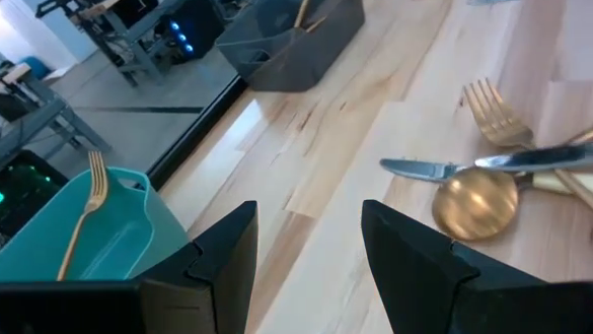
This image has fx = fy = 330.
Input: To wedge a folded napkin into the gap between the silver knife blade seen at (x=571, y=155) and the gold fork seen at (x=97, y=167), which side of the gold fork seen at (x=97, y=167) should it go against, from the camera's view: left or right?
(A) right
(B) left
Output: A
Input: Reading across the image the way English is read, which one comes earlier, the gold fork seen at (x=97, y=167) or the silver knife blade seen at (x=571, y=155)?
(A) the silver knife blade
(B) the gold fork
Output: B
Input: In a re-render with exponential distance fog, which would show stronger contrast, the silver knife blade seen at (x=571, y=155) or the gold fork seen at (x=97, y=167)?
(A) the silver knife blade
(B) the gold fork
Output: A
